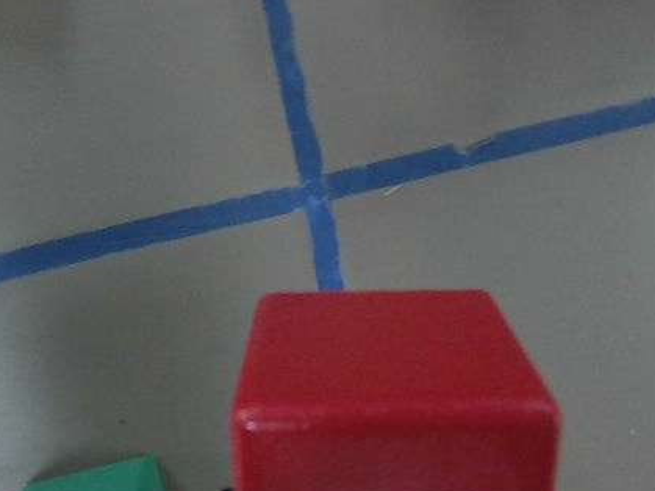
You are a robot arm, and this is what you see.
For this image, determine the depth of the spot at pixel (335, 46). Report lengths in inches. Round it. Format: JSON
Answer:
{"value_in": 10}
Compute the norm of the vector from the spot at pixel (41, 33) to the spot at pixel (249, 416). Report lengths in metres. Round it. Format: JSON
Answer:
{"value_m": 0.20}
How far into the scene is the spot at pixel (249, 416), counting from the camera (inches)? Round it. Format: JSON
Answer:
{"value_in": 4}
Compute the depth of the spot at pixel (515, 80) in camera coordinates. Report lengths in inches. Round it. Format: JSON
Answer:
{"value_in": 11}
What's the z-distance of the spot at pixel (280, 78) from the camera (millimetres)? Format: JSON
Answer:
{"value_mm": 261}
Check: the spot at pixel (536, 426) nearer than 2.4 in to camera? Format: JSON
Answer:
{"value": false}
